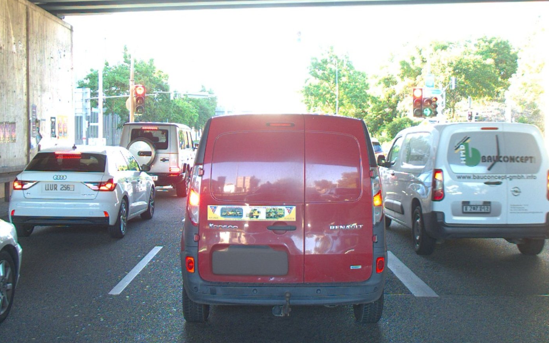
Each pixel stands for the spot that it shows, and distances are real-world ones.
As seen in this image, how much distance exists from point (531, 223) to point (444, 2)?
11.4 metres

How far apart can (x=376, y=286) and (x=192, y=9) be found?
15456 millimetres

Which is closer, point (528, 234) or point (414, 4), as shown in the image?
point (528, 234)

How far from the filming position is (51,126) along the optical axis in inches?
715

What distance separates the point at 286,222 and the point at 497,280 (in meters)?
3.51

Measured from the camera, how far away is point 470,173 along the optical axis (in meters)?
8.19

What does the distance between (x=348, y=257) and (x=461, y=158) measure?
3.69 m

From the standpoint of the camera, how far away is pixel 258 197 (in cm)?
506

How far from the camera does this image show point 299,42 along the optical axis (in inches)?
1025

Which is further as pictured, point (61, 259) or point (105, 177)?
point (105, 177)

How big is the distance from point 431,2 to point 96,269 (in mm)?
13628

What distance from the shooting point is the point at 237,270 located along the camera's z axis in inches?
199

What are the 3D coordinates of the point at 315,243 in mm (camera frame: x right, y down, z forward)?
(328, 542, 5070)

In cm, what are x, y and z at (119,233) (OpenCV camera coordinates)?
(-242, 92, 1004)

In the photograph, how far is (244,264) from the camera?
505 centimetres

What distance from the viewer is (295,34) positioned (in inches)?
1022

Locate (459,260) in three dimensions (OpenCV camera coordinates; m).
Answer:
(2.49, 1.14, 8.56)

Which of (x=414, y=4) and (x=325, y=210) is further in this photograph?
(x=414, y=4)

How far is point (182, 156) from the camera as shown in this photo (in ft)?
56.6

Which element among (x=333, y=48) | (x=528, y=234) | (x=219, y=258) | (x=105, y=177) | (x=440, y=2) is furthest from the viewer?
(x=333, y=48)

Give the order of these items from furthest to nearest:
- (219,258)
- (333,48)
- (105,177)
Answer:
(333,48) → (105,177) → (219,258)

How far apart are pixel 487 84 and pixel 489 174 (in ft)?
215

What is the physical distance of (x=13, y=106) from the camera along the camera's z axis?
608 inches
